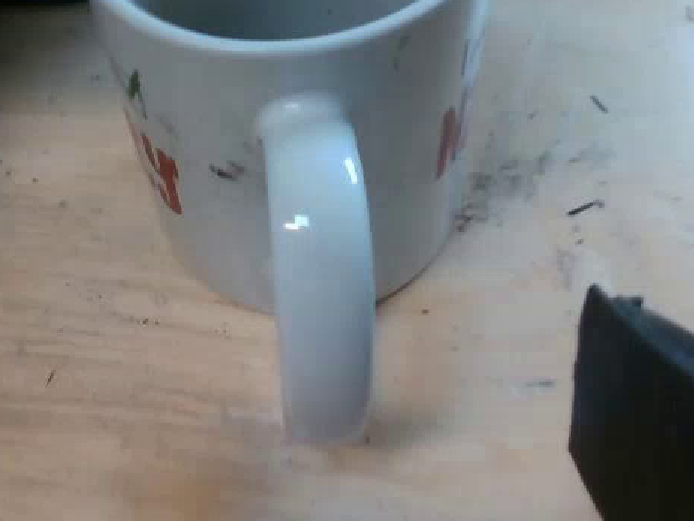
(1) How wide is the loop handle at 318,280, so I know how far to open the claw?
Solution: 0.017 m
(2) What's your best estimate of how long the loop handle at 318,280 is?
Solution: 0.066 m
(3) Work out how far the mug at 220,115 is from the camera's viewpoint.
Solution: 0.176 m
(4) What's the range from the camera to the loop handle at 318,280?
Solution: 0.156 m
